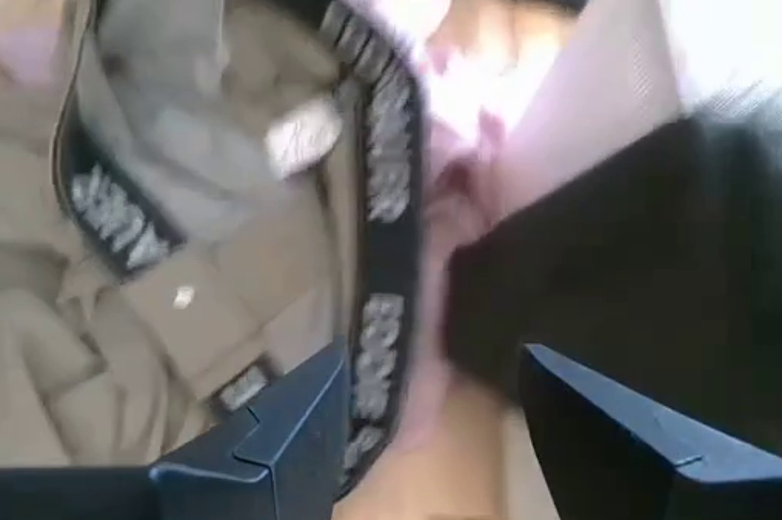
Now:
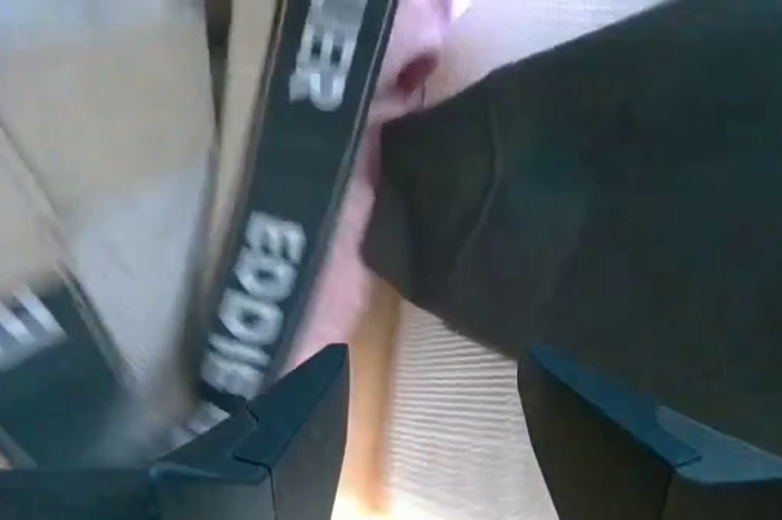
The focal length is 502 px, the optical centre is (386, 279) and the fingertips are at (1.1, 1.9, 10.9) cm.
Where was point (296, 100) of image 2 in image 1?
[377, 218]
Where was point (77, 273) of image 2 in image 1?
[274, 357]
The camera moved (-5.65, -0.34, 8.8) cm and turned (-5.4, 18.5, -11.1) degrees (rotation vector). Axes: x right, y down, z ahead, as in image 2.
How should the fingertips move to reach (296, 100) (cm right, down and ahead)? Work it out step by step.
Same point in image 1: (377, 218)
Lens distortion: small
With the camera's turn undone = (377, 218) rotated by (5.4, -18.5, 11.1) degrees = (225, 147)
Disparity in x = 225 - 296 = -71 px
Pixels from centre = 225 - 386 = -161 px
Depth = (focal length · move right - pixels from centre · move ahead) / disparity = (502 · (-5.65) - (-161) · 8.8) / (-71) = (-2836.3 - (-1416.8)) / (-71) = -1419.5 / (-71) = 20.0 cm
Right of the camera = (x - centre x) · depth / focal length = (296 - 386) · 20.0 / 502 = -3.6 cm
Down from the camera = (y - centre y) · depth / focal length = (100 - 279) · 20.0 / 502 = -7.1 cm
From the fingertips = (right, down, depth) - fingertips = (-3.6, -7.1, 20.0) - (1.1, 1.9, 10.9) = (-4.7, -9.0, 9.1) cm
Between the fingers? no
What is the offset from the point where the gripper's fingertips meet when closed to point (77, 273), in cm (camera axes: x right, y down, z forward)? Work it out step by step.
Same point in image 1: (274, 357)
Lens distortion: small
With the camera's turn undone = (274, 357) rotated by (5.4, -18.5, 11.1) degrees = (76, 273)
Disparity in x = 76 - 77 = -1 px, too small to triangulate
Depth ≈ 17.2 cm
Right of the camera = (x - centre x) · depth / focal length = (77 - 386) · 17.2 / 502 = -10.6 cm
Down from the camera = (y - centre y) · depth / focal length = (273 - 279) · 17.2 / 502 = -0.2 cm
From the fingertips = (right, down, depth) - fingertips = (-10.6, -0.2, 17.2) - (1.1, 1.9, 10.9) = (-11.7, -2.1, 6.3) cm
Between the fingers? no
